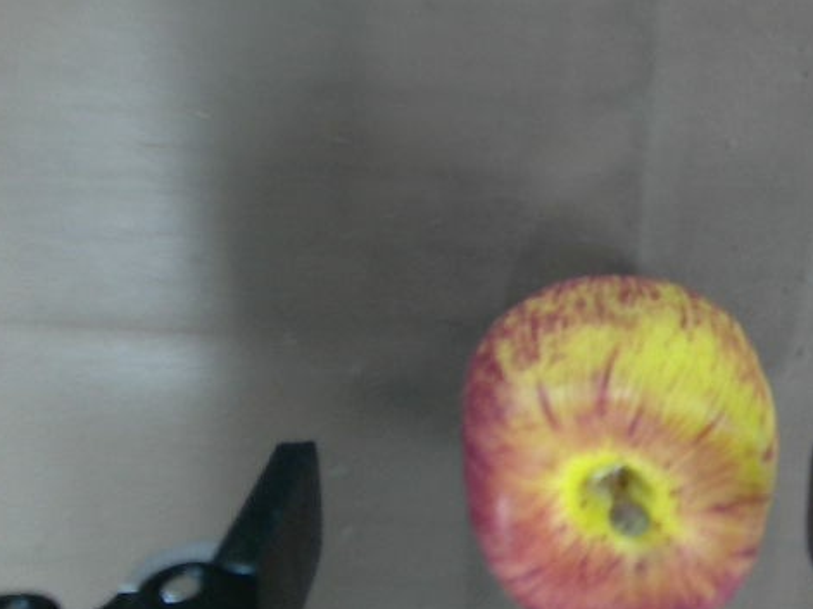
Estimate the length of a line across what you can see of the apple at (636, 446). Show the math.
Physical span ≈ 5.8 cm
Opposite edges: (465, 446), (777, 446)
Apparent span = 777 - 465 = 312 px
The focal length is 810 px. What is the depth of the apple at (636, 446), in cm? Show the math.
Depth = focal length · physical span / apparent span = 810 · 5.8 / 312 = 15.1 cm
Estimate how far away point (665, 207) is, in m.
0.196
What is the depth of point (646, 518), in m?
0.147
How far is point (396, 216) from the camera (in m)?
0.198
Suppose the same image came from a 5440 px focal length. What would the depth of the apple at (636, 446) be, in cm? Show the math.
Depth = focal length · physical span / apparent span = 5440 · 5.8 / 312 = 101.1 cm
